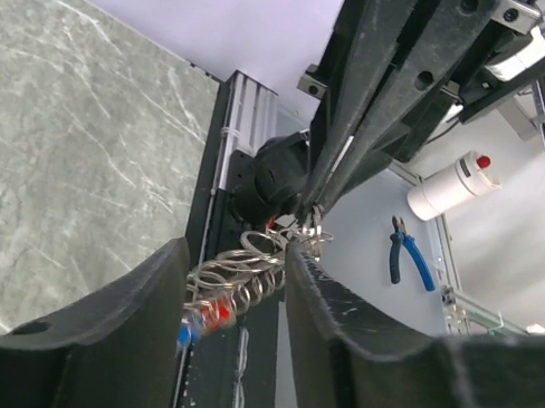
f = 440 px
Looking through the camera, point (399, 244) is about 32.1 inches away.
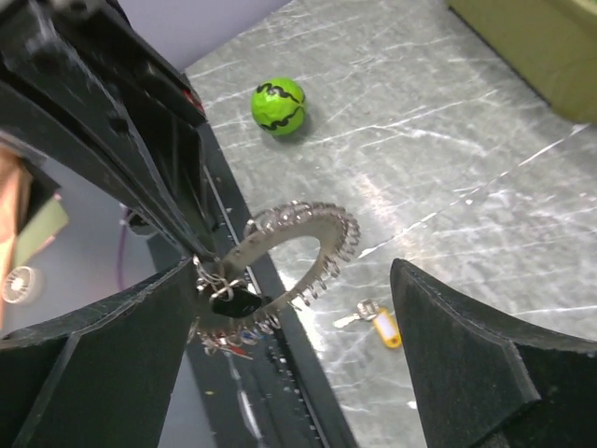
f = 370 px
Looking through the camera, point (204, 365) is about 18.4 inches away.
